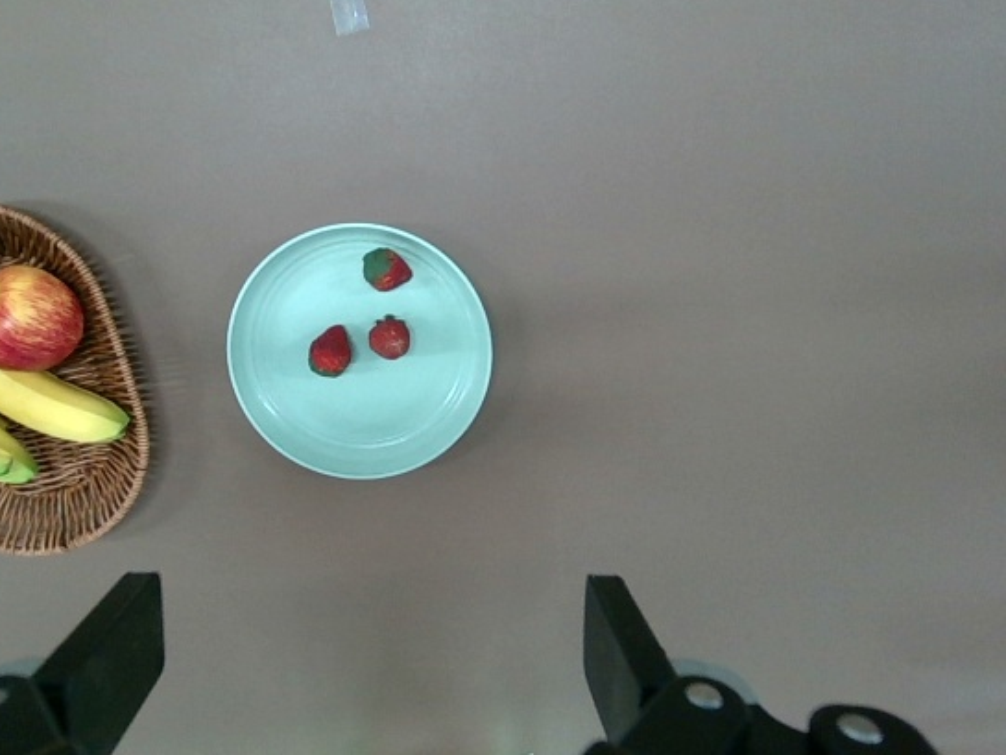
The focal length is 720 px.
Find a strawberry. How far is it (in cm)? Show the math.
Pixel: (331, 347)
Opposite edges: (329, 327), (329, 375)
Size in pixels = 375 - 327 = 48 px
True size ≈ 3.7 cm
Depth = focal length · true size / size in pixels = 720 · 3.7 / 48 = 55.5 cm
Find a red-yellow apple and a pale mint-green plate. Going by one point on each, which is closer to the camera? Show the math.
Red-yellow apple: pixel (23, 316), depth ≈ 48.2 cm
Pale mint-green plate: pixel (375, 421), depth ≈ 56.7 cm
Comparison: 48.2 < 56.7
Closer to the camera: red-yellow apple
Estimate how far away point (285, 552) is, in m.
0.600
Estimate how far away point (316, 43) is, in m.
0.509
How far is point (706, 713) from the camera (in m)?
0.099
